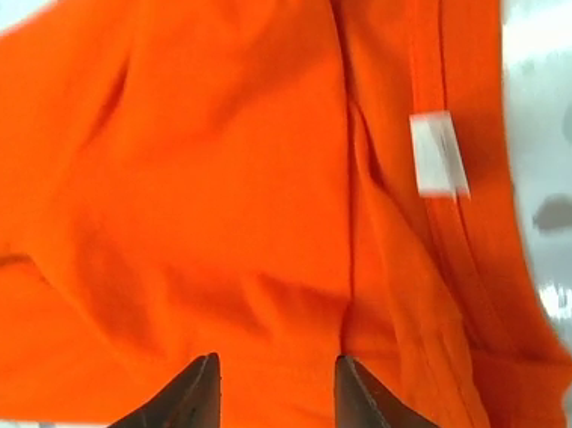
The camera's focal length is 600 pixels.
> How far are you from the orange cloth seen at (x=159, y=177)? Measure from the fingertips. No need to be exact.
14 cm
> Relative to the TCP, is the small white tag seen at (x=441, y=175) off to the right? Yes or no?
yes
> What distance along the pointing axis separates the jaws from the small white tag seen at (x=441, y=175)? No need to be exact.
8 cm
